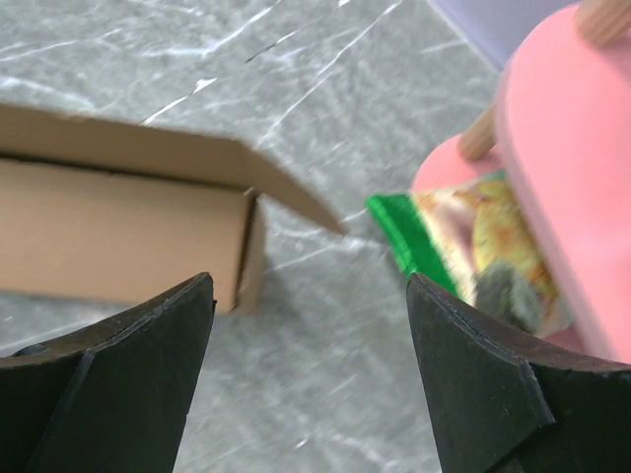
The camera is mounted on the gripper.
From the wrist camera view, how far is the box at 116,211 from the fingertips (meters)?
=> Measured from the fingertips, the box at 116,211 is 0.124 meters away.
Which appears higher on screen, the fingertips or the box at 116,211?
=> The box at 116,211 is higher in the shot.
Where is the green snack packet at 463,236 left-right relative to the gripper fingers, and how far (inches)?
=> The side-to-side move that centers the gripper on the green snack packet at 463,236 is 4.5 inches right.
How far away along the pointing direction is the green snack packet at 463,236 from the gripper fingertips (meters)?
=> Along where the gripper points, the separation between its tips and the green snack packet at 463,236 is 0.111 meters.
